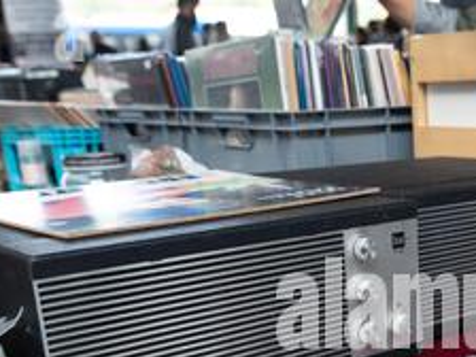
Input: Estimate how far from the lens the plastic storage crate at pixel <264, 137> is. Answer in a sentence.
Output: In camera coordinates, the plastic storage crate at pixel <264, 137> has a depth of 5.6 ft.
